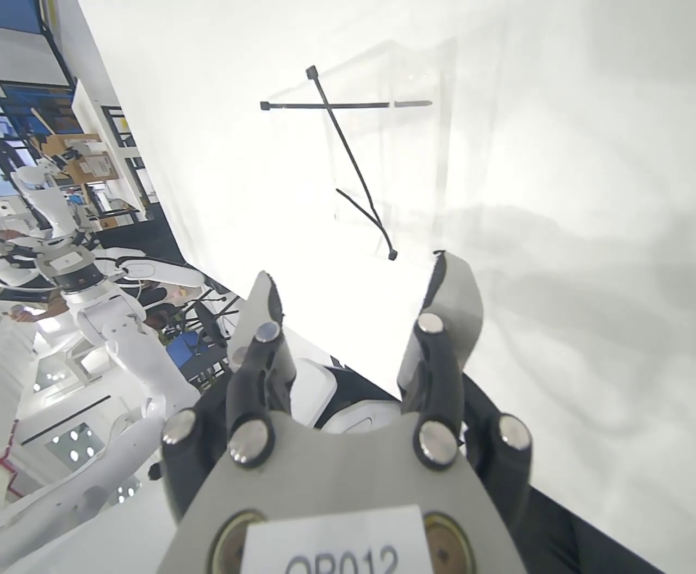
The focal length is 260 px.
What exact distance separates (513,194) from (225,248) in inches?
17.12

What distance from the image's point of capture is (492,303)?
0.494 feet

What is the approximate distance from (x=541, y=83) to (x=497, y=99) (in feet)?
0.052

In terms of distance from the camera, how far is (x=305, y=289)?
0.300m

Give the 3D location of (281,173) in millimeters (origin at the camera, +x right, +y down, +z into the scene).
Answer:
(-68, -102, 242)

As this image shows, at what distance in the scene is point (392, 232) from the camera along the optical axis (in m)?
0.180

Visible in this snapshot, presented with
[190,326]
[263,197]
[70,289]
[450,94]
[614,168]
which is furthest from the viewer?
[190,326]

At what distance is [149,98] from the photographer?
402 millimetres

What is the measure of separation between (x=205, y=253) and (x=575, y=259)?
0.609m

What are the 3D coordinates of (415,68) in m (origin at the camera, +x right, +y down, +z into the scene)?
(0.034, -0.110, 0.129)

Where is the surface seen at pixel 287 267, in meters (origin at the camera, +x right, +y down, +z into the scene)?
(-0.078, -0.011, 0.306)

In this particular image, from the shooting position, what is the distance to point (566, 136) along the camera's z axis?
0.102 meters

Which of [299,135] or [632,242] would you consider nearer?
[632,242]

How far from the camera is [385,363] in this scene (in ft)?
0.814

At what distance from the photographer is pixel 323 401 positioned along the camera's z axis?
0.518 metres

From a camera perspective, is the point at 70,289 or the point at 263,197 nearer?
the point at 263,197

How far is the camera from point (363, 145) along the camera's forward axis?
0.168 meters

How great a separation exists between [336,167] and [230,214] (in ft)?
0.797

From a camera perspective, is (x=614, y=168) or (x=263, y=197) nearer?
(x=614, y=168)

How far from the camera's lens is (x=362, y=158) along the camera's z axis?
17.3 cm

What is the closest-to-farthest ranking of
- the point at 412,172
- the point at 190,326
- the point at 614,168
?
1. the point at 614,168
2. the point at 412,172
3. the point at 190,326

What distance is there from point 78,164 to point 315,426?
1795mm

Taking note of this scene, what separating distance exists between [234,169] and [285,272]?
0.144 metres
